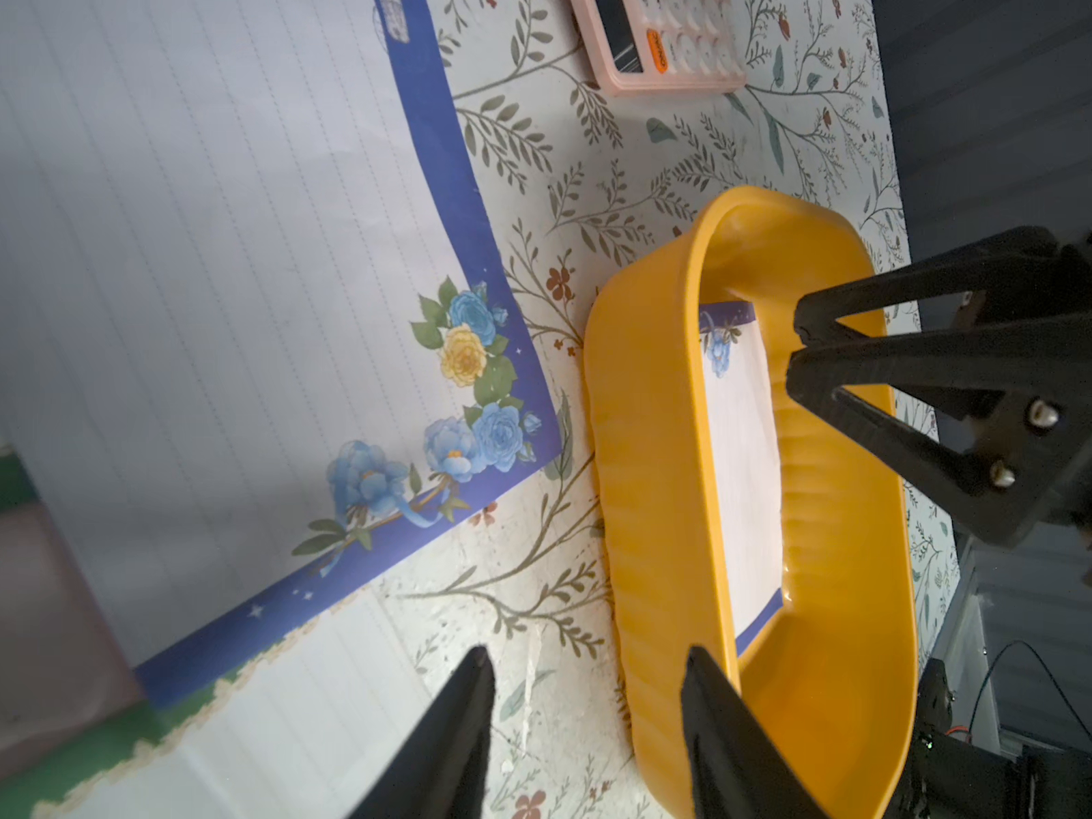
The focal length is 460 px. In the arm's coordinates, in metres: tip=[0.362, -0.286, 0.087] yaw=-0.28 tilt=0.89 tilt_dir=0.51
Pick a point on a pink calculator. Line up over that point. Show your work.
Pink calculator: at (661, 46)
Going straight down, the gripper lands at: (445, 599)
Error right in the picture: about 0.081 m
Error up in the picture: about 0.213 m
Picture right, in the arm's axes = (cos(yaw), sin(yaw)) = (cos(-0.28), sin(-0.28)) = (0.961, -0.276)
Picture up, in the arm's axes = (-sin(yaw), cos(yaw)) = (0.276, 0.961)
Move = error right * picture right + error up * picture up = 0.081 * (0.961, -0.276) + 0.213 * (0.276, 0.961) = (0.137, 0.182) m
New position = tip + move = (0.362, -0.286) + (0.137, 0.182) = (0.499, -0.104) m
Distance to move = sqrt(0.137^2 + 0.182^2) = 0.228 m
Already lined up (within 0.02 m)? 0.228 >= 0.02, so no
